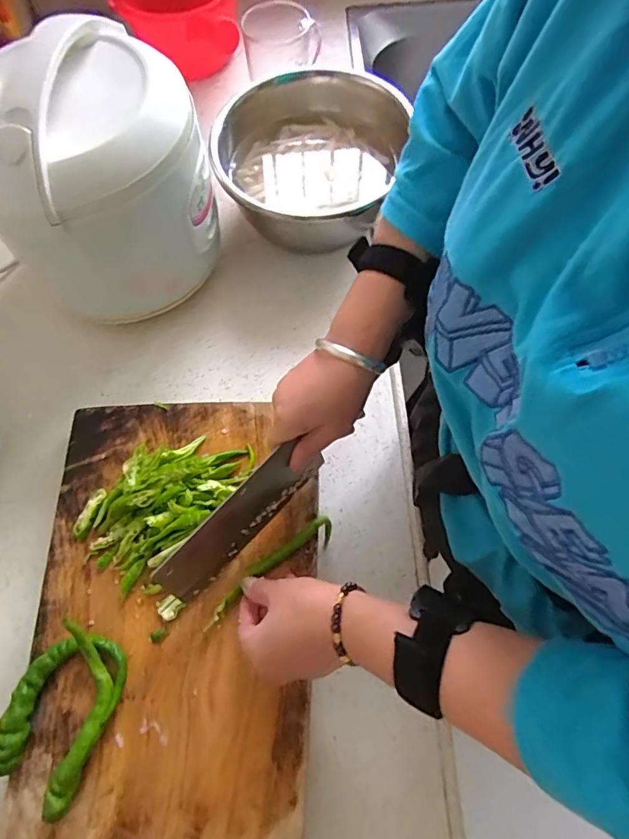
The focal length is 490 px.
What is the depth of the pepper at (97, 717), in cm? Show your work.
Edges: (80, 627), (53, 822)
True span ~ 15.7 cm
Span in the image = sqrt((80 - 53)**2 + (822 - 627)**2) = 197 px
Depth = focal length * true span / span in the image = 490 * 15.7 / 197 = 39.1 cm
